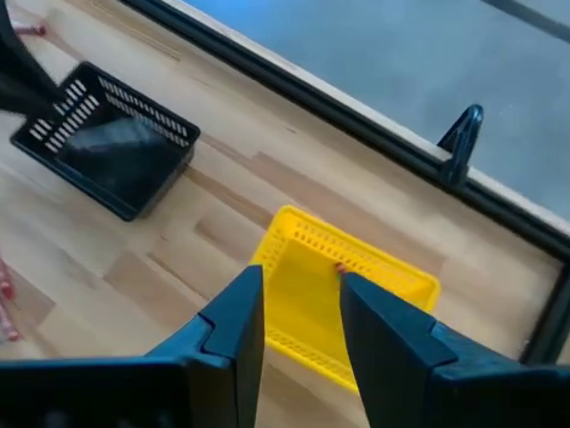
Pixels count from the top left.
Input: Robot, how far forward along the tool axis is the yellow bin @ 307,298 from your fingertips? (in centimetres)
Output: 23.6 centimeters.
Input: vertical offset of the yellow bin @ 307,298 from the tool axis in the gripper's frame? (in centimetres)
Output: 15.2 centimeters down.
